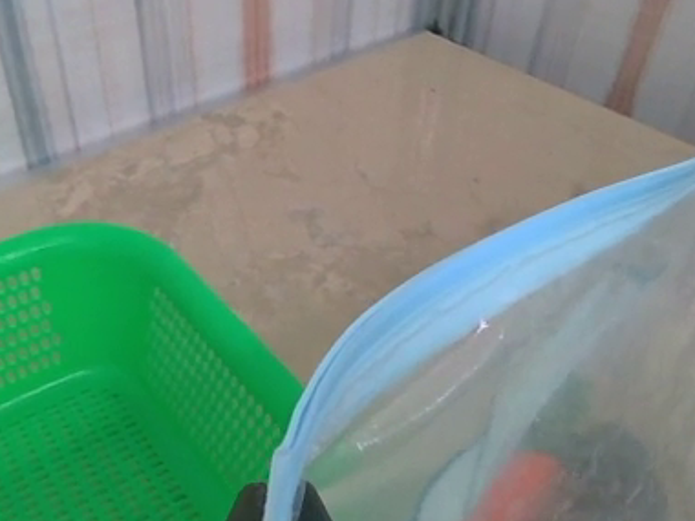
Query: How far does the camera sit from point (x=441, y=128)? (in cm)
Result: 72.3 cm
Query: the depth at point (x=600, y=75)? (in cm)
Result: 85.3 cm
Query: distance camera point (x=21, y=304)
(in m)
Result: 0.398 m
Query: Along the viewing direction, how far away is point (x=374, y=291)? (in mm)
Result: 532 mm
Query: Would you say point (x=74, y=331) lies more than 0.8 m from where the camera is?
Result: No
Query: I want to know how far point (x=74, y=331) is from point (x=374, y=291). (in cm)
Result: 21.7 cm
